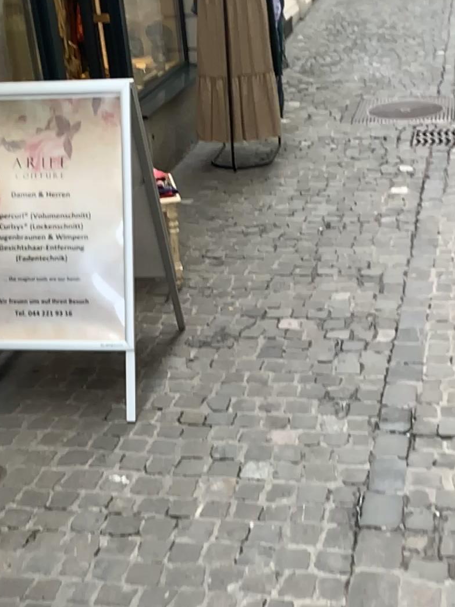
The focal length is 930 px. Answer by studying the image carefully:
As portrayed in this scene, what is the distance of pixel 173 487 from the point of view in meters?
2.82

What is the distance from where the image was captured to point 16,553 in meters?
2.56

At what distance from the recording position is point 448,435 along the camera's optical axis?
9.76 feet

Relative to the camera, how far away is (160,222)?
3.89 metres

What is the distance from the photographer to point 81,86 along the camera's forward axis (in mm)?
3274

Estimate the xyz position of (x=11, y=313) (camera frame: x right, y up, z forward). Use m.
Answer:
(-0.76, -0.04, 3.30)

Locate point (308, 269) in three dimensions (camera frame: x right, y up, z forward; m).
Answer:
(0.39, 0.16, 4.43)

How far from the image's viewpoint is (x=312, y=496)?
272 centimetres

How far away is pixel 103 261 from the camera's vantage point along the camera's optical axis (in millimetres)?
3217

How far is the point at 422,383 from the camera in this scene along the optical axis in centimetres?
332

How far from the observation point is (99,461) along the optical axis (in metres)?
2.99

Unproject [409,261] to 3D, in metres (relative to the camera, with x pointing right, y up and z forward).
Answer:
(0.87, 0.20, 4.42)

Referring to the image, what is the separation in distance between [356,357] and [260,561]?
129cm

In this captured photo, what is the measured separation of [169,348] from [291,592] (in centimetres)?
159
